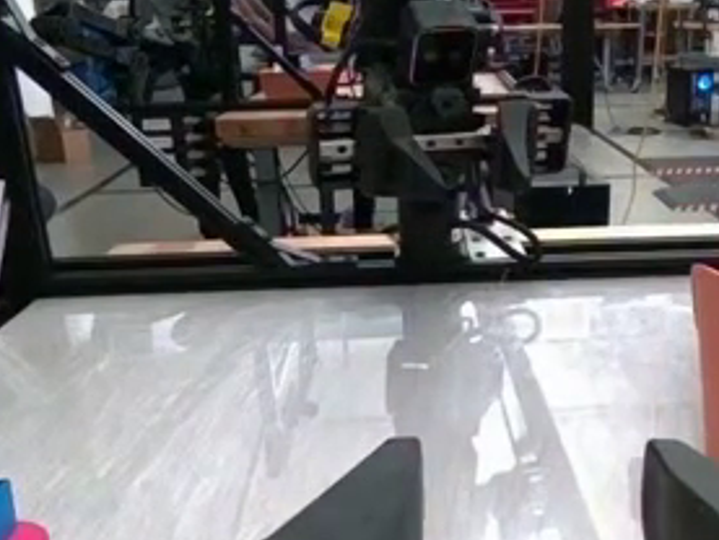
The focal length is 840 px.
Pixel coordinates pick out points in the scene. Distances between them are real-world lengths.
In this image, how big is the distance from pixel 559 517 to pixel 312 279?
1.339ft

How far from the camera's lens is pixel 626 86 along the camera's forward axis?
440.9 centimetres

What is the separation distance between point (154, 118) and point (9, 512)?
1.72 m

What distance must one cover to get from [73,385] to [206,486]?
0.18 meters

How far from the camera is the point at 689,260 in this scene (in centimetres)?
74.4

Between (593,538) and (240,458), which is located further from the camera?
(240,458)

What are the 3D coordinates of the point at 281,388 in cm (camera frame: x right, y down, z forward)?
(-4.9, 7.6, 54.5)

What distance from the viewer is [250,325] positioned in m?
0.66

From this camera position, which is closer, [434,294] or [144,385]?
[144,385]

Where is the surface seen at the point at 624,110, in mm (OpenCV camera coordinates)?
(1299, -779, 4129)

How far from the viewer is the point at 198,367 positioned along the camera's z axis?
0.59 metres

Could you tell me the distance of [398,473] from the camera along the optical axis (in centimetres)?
9.4

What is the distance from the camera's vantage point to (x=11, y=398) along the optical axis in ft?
1.82

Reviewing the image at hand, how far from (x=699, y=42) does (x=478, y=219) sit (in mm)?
4038

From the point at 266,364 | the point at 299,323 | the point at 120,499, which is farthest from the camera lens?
the point at 299,323

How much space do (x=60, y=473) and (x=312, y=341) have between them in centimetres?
21.3

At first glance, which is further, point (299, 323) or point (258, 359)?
point (299, 323)

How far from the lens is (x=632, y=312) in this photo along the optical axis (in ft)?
2.10

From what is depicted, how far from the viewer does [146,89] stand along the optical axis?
6.315 ft

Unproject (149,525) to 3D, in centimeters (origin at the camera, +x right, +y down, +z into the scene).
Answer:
(-9.9, 12.1, 40.2)

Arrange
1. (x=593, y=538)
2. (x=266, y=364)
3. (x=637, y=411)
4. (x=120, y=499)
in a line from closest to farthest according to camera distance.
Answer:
(x=593, y=538) → (x=120, y=499) → (x=637, y=411) → (x=266, y=364)

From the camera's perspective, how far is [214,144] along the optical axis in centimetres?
188.8

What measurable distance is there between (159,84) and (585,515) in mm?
1772
